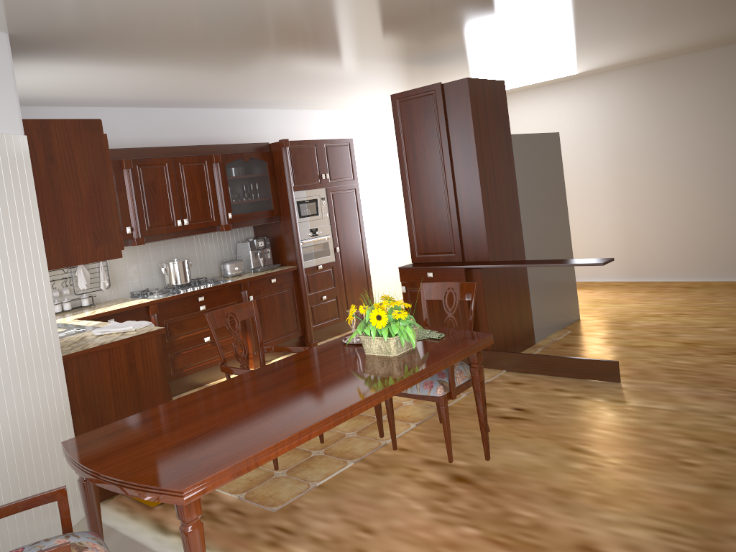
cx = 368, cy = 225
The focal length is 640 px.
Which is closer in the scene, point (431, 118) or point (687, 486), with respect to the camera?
point (687, 486)

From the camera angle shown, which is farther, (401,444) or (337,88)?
(337,88)

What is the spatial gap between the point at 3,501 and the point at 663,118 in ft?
22.5

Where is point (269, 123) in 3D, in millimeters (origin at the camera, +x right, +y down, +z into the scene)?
(-1053, -1079, 6772)

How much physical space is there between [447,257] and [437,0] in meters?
2.16

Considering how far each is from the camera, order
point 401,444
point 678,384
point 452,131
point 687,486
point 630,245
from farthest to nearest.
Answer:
point 630,245
point 452,131
point 678,384
point 401,444
point 687,486

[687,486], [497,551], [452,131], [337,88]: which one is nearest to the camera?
[497,551]

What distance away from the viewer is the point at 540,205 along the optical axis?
5.50 m

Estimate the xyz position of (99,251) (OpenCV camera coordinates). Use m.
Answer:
(-1.47, 0.14, 3.47)

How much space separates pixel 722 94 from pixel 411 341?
5.65m

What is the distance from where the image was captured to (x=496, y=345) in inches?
190

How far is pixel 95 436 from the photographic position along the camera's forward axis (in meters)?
2.12

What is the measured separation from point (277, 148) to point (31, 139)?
119 inches

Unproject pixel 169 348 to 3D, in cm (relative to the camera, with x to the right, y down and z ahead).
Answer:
(-159, 99, 511)

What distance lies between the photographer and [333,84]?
19.0 feet

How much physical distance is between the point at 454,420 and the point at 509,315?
4.42 feet

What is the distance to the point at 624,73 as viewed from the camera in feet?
23.7

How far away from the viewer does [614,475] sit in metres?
2.95

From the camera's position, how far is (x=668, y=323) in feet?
17.8

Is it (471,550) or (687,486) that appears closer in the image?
(471,550)

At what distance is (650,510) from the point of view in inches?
103

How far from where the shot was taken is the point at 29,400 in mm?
2956

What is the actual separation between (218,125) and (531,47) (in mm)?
3055
